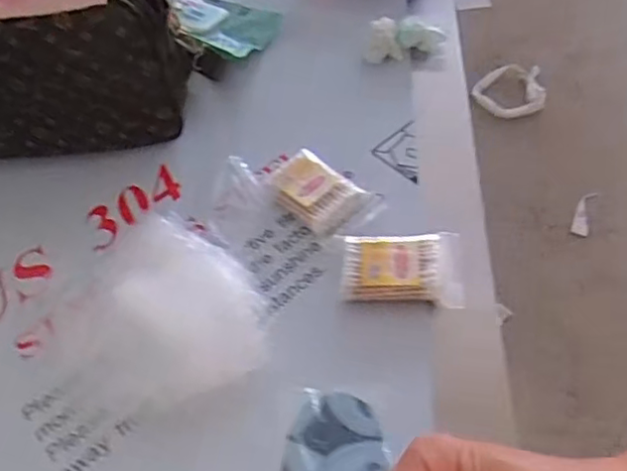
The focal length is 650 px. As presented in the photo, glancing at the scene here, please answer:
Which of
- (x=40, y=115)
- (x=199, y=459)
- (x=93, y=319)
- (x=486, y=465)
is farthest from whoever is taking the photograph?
(x=40, y=115)

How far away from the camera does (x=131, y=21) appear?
49.4 centimetres

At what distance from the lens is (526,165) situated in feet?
3.827

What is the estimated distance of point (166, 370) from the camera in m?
0.465

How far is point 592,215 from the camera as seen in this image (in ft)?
3.521

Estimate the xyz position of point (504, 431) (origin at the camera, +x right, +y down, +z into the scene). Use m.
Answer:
(0.263, 0.269, 0.919)

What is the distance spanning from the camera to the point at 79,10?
0.473 metres

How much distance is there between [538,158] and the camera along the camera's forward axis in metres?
1.180

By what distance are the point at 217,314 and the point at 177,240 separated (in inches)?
3.17

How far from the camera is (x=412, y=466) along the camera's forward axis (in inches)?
10.20

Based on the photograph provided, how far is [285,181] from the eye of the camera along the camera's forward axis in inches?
21.72

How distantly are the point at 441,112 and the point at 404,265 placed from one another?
0.830ft

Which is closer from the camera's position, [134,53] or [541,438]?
[134,53]

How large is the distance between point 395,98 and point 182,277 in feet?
1.063

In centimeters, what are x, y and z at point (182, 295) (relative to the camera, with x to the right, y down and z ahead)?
(-9.8, 4.4, 48.7)

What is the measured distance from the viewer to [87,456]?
0.445 m

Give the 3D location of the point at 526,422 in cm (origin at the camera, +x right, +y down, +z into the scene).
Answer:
(29.5, 25.8, 92.4)

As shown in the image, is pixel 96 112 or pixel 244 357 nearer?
pixel 244 357

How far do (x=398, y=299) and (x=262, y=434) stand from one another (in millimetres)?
135

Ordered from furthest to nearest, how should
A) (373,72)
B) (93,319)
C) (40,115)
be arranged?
(373,72) → (40,115) → (93,319)

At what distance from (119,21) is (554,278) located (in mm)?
794

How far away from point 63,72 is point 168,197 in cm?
13.4
